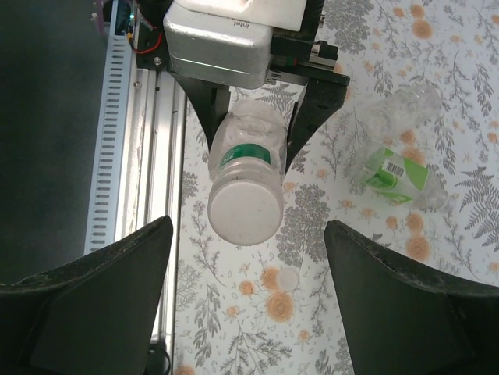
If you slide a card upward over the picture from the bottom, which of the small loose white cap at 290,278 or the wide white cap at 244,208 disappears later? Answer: The wide white cap
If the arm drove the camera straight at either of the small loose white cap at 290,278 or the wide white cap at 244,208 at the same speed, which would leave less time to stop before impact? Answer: The wide white cap
